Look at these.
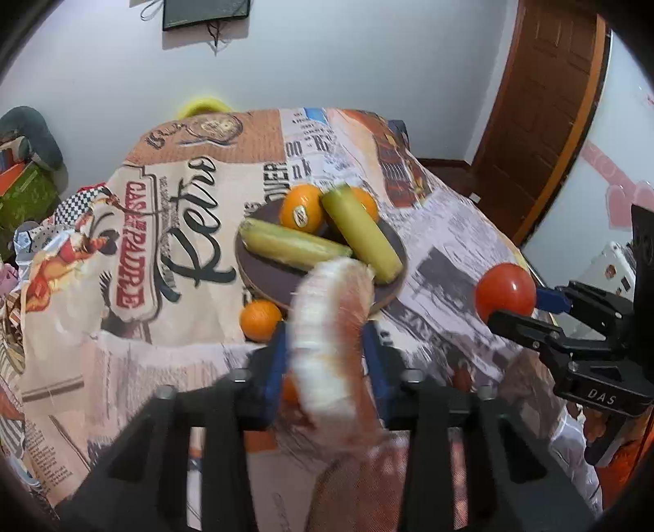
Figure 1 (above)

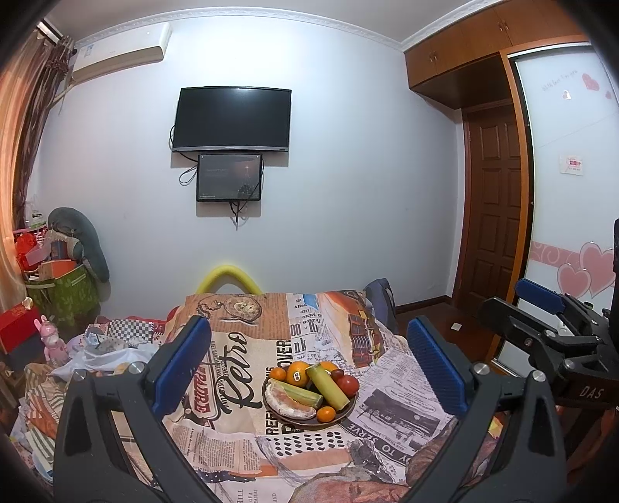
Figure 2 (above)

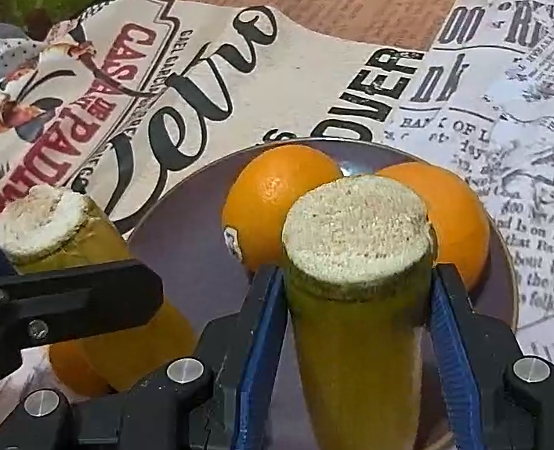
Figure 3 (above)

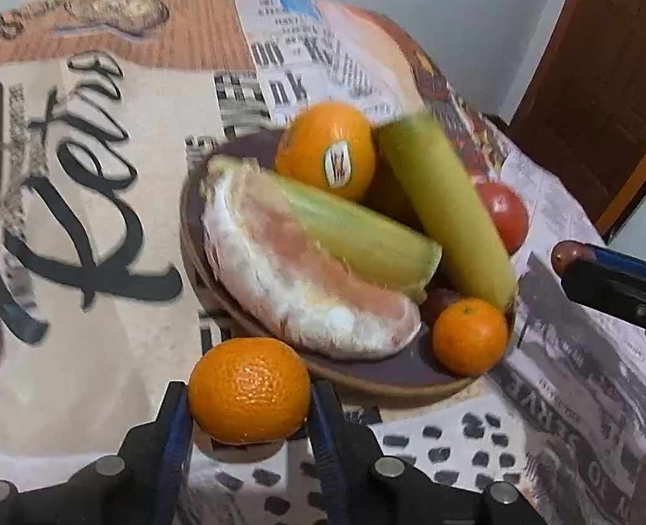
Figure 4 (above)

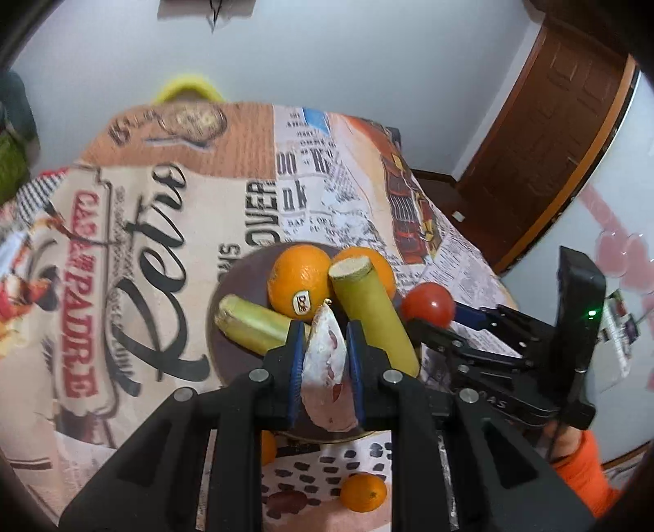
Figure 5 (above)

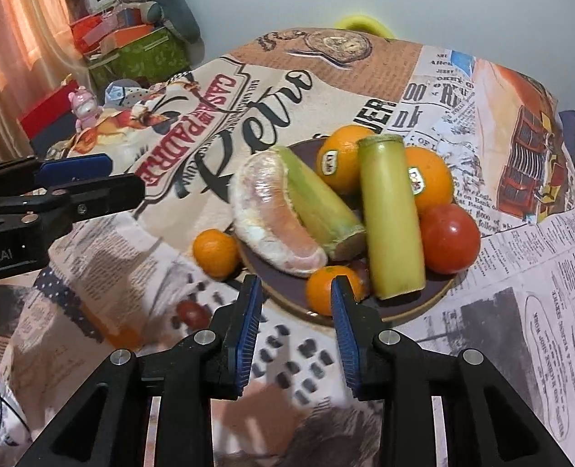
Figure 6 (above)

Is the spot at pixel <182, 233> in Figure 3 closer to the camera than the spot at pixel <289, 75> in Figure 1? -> Yes
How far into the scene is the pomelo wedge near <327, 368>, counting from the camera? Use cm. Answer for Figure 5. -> 9.7 cm
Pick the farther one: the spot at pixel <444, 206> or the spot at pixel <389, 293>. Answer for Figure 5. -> The spot at pixel <444, 206>
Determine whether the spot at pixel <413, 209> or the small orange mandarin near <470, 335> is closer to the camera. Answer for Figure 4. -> The small orange mandarin near <470, 335>
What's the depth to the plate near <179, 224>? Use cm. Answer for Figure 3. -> 26.5 cm
